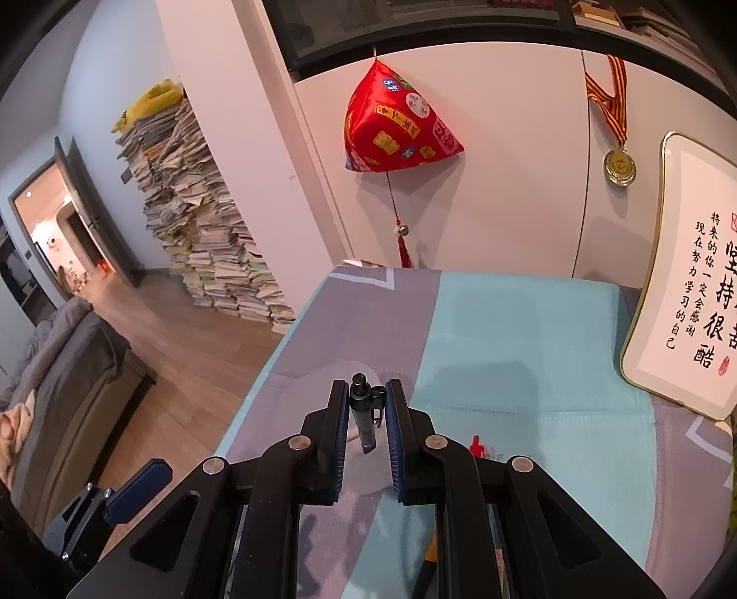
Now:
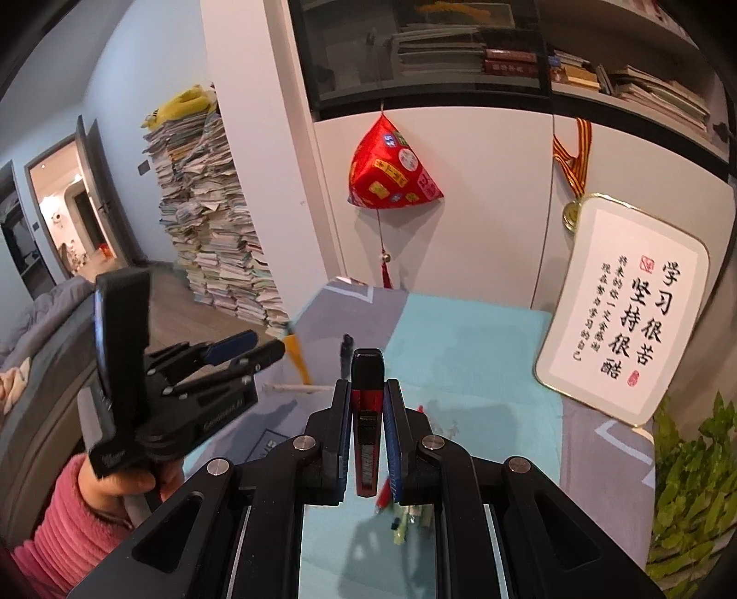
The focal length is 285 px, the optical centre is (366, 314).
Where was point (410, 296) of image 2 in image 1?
[443, 276]
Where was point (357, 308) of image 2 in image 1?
[375, 297]
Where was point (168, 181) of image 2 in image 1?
[148, 183]
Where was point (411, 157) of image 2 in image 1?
[420, 102]
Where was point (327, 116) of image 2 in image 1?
[308, 74]
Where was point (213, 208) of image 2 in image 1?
[197, 202]
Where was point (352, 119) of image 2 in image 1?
[339, 71]
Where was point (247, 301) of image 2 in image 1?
[247, 299]
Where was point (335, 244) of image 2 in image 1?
[337, 223]
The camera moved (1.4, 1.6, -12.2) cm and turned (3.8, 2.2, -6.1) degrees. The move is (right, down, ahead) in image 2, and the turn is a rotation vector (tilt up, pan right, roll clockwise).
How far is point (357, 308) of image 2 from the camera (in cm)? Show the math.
Match in image 1: (375, 297)
Lens distortion: small
With the camera's turn undone = (375, 297) rotated by (-3.8, -2.2, 6.1) degrees = (365, 316)
Parallax in x = 365 - 357 = 8 px, too small to triangulate
Estimated depth ≈ 48.8 cm
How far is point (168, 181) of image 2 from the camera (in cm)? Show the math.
Match in image 1: (148, 183)
Lens distortion: too large to triangulate
Estimated depth ≈ 97.8 cm
